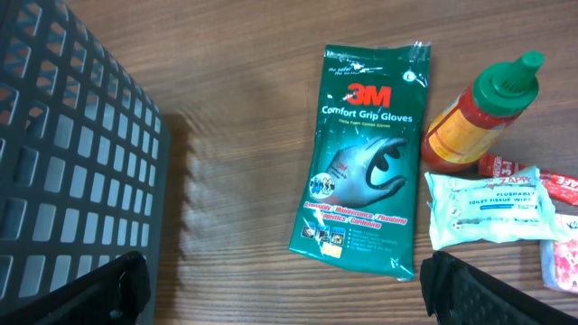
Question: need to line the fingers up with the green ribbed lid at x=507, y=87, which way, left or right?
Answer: Right

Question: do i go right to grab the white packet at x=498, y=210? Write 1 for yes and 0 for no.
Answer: 1

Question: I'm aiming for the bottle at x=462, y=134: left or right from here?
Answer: Right

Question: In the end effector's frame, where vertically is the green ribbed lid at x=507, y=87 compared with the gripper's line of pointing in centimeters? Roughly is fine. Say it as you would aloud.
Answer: Up three centimetres

